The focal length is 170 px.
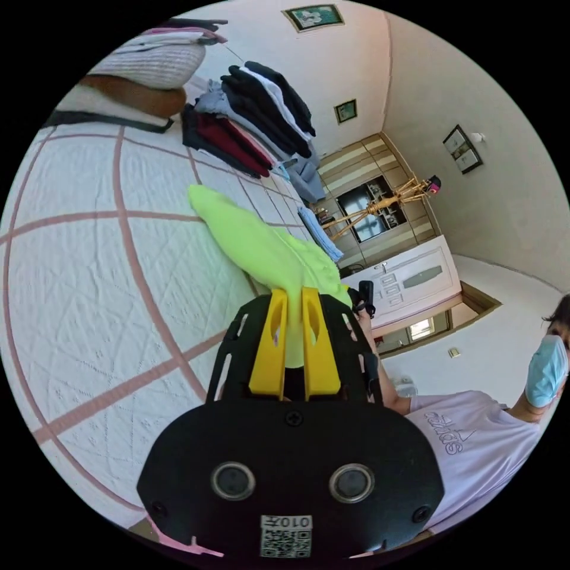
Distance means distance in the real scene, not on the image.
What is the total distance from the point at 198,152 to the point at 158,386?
63.3 centimetres

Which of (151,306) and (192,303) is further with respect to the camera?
(192,303)

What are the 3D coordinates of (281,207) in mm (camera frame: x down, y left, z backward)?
(-452, 26, -844)

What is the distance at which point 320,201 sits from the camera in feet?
14.269

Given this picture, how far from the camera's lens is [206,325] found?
0.836ft

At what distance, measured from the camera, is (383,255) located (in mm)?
4372

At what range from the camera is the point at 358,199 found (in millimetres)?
4054

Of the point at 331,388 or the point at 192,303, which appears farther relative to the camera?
the point at 192,303

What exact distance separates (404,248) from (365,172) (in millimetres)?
2412

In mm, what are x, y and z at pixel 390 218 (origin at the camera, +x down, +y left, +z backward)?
(-2094, -3028, -4001)

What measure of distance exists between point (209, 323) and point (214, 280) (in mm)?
84

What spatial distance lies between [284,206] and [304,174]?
3.347m

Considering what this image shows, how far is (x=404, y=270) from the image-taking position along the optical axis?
2.512m

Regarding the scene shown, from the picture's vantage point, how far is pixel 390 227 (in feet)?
13.408

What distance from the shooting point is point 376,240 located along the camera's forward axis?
4.386 m

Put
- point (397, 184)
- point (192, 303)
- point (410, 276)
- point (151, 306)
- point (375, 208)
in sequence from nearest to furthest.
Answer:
point (151, 306) → point (192, 303) → point (375, 208) → point (410, 276) → point (397, 184)

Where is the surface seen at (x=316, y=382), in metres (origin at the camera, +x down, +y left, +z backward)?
(0.039, -0.013, -0.065)

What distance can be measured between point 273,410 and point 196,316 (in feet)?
0.791

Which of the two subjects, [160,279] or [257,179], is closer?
[160,279]

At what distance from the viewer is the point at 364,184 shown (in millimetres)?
3840

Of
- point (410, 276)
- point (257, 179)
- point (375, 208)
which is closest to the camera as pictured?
point (257, 179)

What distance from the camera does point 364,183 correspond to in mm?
3820

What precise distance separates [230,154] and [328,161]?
488.7 cm
